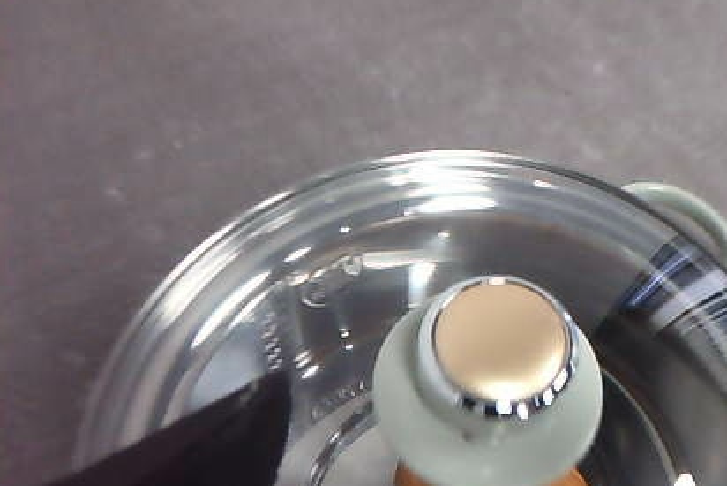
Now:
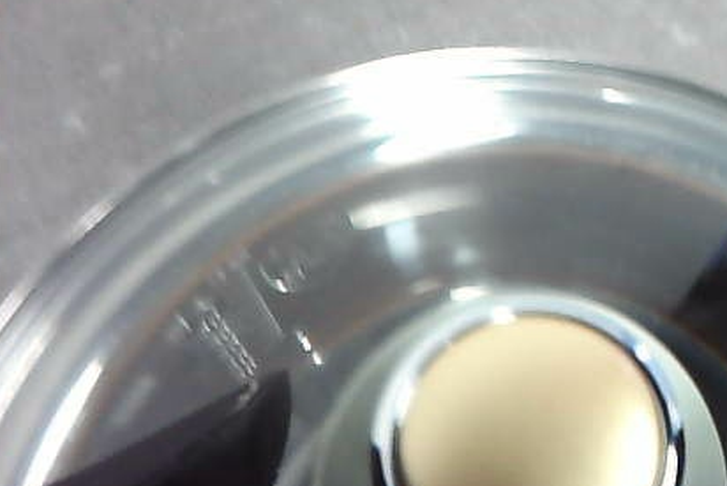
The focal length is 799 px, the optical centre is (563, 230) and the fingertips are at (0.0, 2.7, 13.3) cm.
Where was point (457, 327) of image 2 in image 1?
[467, 284]
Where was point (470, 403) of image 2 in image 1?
[472, 319]
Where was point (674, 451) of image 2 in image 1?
[572, 363]
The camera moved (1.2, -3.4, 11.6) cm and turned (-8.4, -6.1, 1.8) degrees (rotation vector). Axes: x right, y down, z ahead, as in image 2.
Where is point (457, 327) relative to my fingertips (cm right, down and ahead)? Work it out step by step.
Match in image 1: (467, 284)
Lens distortion: small
Without the rotation = (467, 284) rotated by (8.4, 6.1, -1.8) degrees = (553, 168)
Parallax in y = 168 - 327 = -159 px
Pixels from centre = 168 - 230 = -62 px
Depth = (focal length * move down - pixels from centre * move ahead) / parallax = (799 * (-3.4) - (-62) * 11.6) / (-159) = (-2716.6 - (-719.2)) / (-159) = -1997.4 / (-159) = 12.6 cm
Right of the camera = (x - centre x) * depth / focal length = (457 - 563) * 12.6 / 799 = -1.7 cm
Down from the camera = (y - centre y) * depth / focal length = (327 - 230) * 12.6 / 799 = 1.5 cm
From the fingertips = (right, down, depth) - fingertips = (-1.7, 1.5, 12.6) - (0.0, 2.7, 13.3) = (-1.7, -1.2, -0.7) cm
Between the fingers? maybe
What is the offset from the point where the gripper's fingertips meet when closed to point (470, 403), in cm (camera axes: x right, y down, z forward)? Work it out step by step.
Match in image 1: (472, 319)
Lens distortion: small
Without the rotation = (472, 319) rotated by (8.4, 6.1, -1.8) degrees = (559, 203)
Parallax in y = 203 - 403 = -200 px
Pixels from centre = 203 - 230 = -27 px
Depth = (focal length * move down - pixels from centre * move ahead) / parallax = (799 * (-3.4) - (-27) * 11.6) / (-200) = (-2716.6 - (-313.2)) / (-200) = -2403.4 / (-200) = 12.0 cm
Right of the camera = (x - centre x) * depth / focal length = (470 - 563) * 12.0 / 799 = -1.4 cm
Down from the camera = (y - centre y) * depth / focal length = (403 - 230) * 12.0 / 799 = 2.6 cm
From the fingertips = (right, down, depth) - fingertips = (-1.4, 2.6, 12.0) - (0.0, 2.7, 13.3) = (-1.4, -0.1, -1.3) cm
Between the fingers? yes
